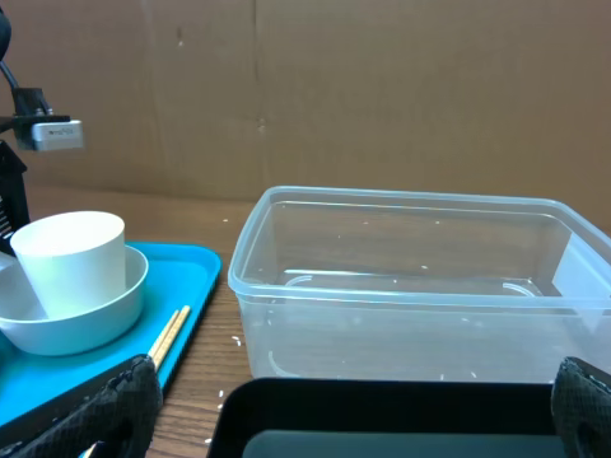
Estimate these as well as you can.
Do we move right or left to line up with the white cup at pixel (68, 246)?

Left.

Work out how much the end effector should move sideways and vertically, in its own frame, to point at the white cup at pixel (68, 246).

Left by 24.1 cm; down by 8.5 cm.

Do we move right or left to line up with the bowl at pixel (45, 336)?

Left.

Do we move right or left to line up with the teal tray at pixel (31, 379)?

Left.

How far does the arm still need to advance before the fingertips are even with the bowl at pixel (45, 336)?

17.3 cm.

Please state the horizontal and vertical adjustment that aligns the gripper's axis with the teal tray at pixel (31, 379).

Left by 24.3 cm; down by 16.0 cm.

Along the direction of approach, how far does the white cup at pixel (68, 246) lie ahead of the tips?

23.2 cm.

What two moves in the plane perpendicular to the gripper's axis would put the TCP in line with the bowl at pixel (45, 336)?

Left by 23.5 cm; down by 13.2 cm.

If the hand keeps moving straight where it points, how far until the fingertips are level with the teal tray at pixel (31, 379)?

15.8 cm.

